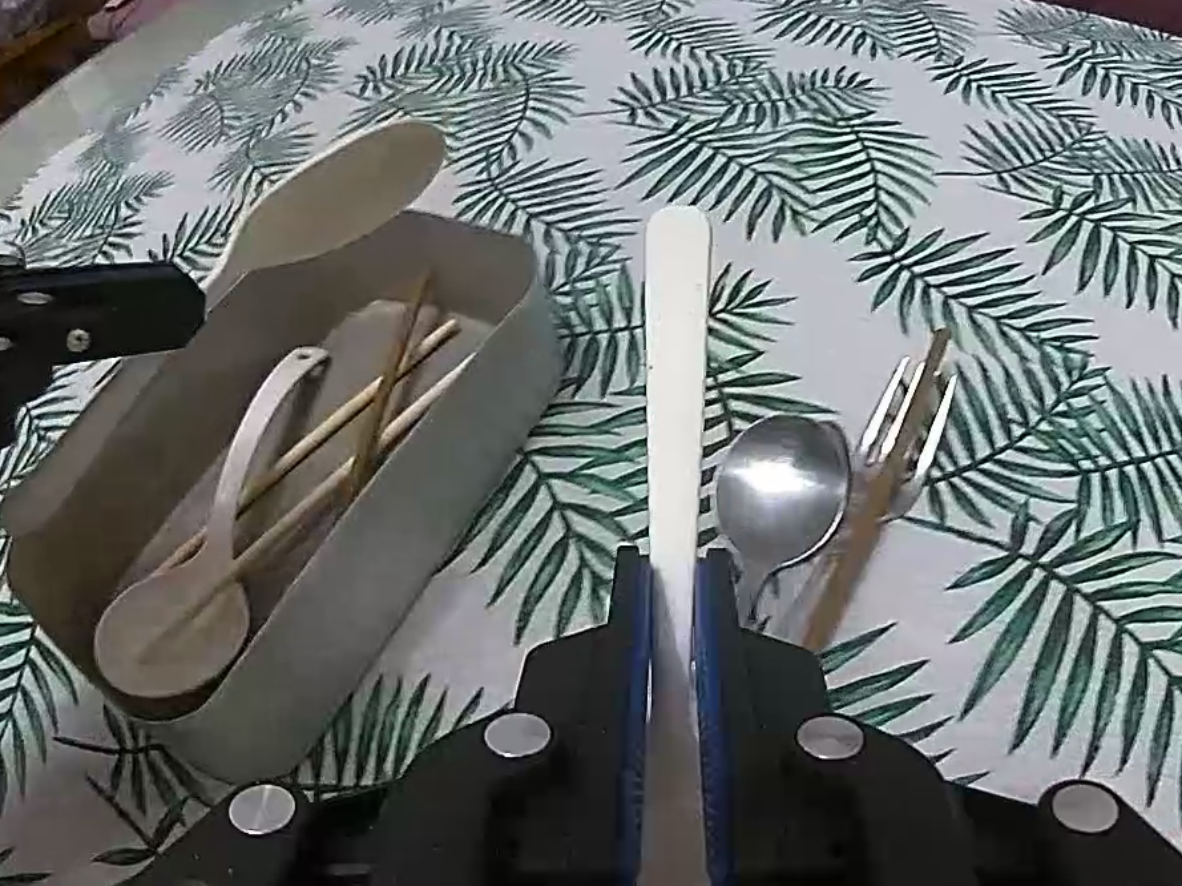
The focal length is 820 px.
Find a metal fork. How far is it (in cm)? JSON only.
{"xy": [896, 423], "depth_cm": 27.2}
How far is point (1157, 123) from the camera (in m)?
0.429
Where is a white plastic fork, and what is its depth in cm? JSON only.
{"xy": [677, 330], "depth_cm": 14.9}
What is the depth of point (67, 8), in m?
1.347
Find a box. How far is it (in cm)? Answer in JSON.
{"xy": [464, 410], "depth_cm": 25.2}
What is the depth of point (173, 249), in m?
0.411
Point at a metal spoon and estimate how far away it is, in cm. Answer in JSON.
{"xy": [783, 476], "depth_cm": 25.0}
